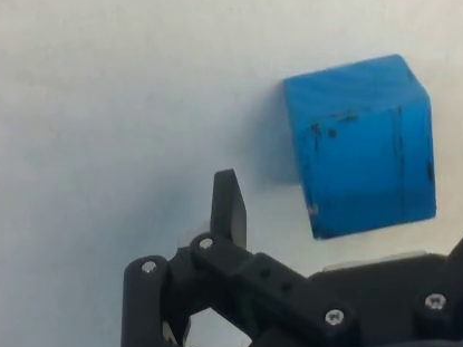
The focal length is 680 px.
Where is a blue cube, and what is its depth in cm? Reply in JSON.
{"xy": [359, 116], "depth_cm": 23.3}
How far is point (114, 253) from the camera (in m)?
0.32
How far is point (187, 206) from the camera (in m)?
0.31
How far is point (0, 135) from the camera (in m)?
0.28
